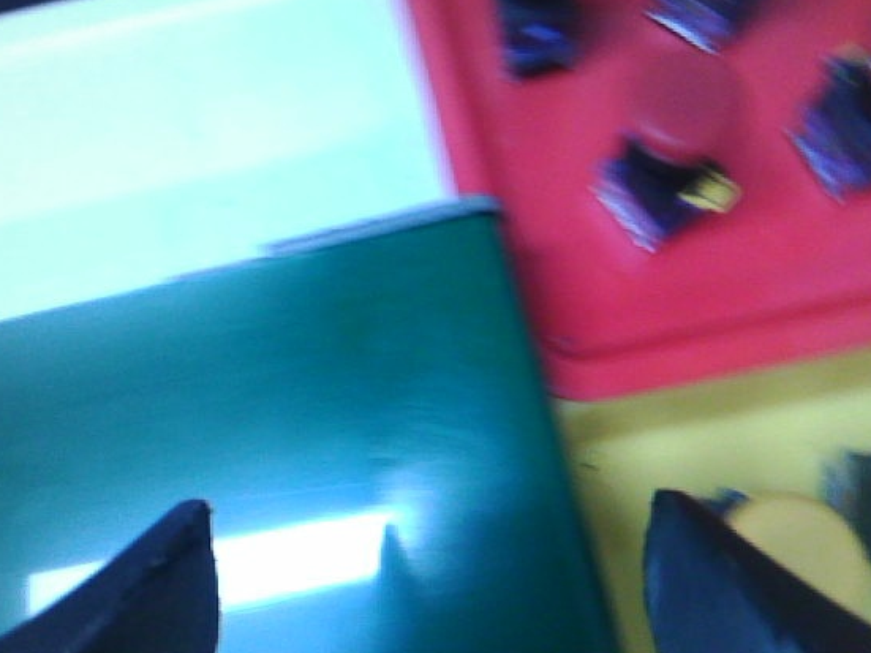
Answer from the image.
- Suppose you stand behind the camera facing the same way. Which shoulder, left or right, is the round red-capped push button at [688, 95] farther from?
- Left.
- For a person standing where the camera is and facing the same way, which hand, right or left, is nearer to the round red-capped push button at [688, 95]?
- Right.
